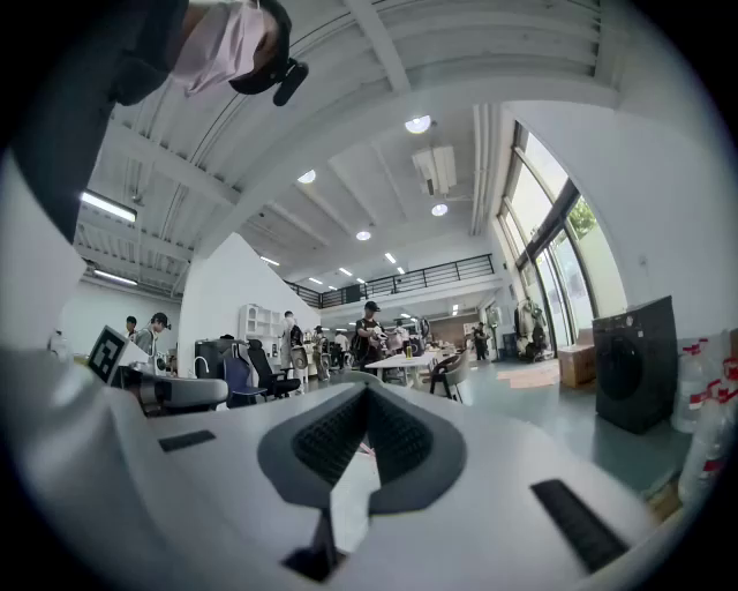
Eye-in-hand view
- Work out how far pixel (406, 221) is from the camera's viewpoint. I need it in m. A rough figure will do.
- Approximately 5.6 metres.
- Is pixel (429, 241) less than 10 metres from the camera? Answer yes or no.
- yes
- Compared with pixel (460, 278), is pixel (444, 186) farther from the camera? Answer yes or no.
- no
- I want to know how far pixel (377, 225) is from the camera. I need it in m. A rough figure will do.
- I'd estimate 5.8 metres.
